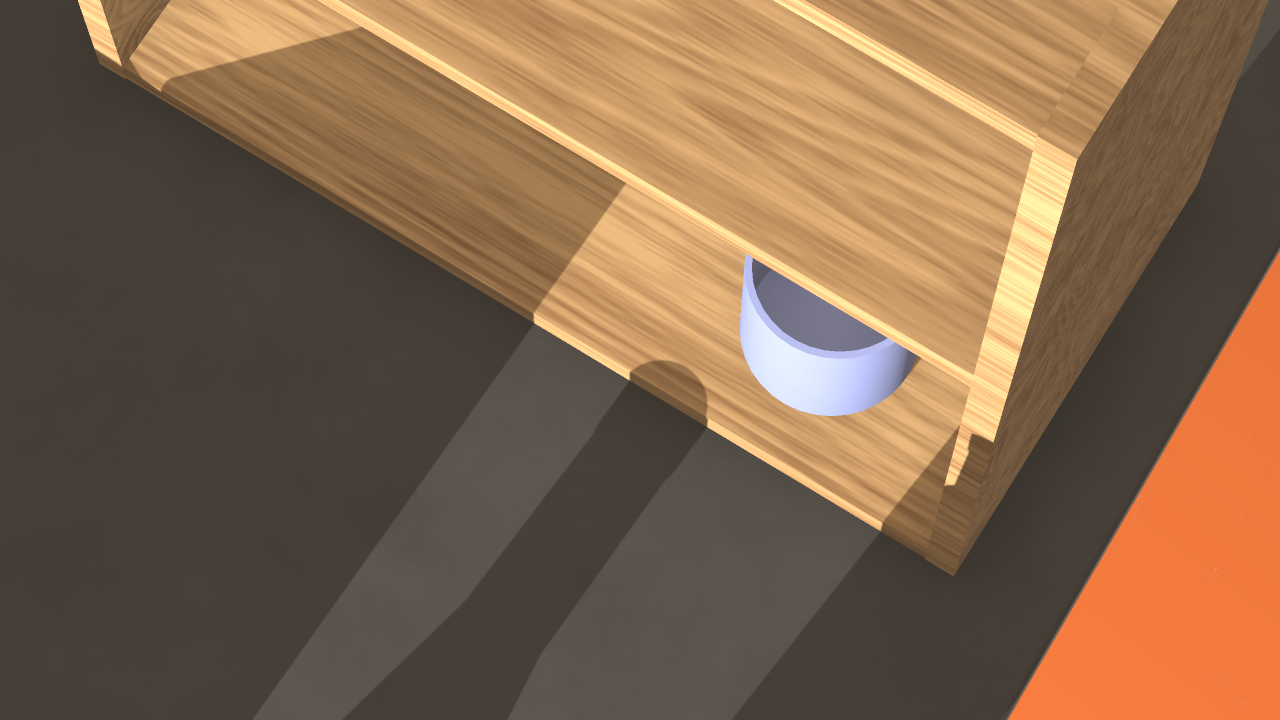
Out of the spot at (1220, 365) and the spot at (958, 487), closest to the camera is the spot at (958, 487).
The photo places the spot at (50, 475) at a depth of 1.72 m.
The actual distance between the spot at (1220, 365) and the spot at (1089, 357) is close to 0.97 m.
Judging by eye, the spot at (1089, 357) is 1.73 m from the camera.
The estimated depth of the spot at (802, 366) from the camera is 1.65 m.
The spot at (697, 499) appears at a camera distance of 1.71 m.
